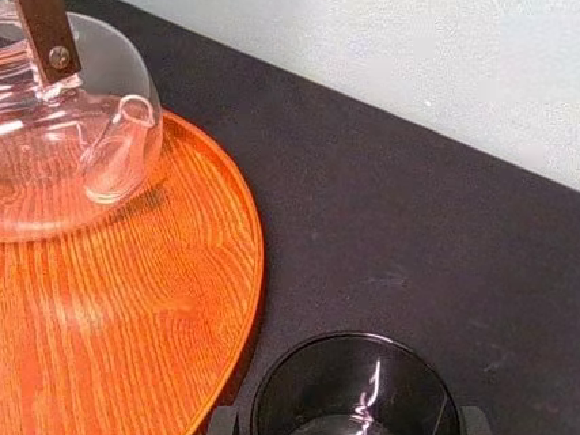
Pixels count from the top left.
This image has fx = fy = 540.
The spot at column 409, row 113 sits 38.7 cm from the camera.
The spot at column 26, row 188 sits 26.4 cm from the camera.
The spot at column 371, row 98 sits 40.4 cm from the camera.
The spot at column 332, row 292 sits 26.5 cm from the camera.
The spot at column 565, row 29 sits 28.9 cm from the camera.
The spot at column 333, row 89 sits 42.4 cm from the camera.
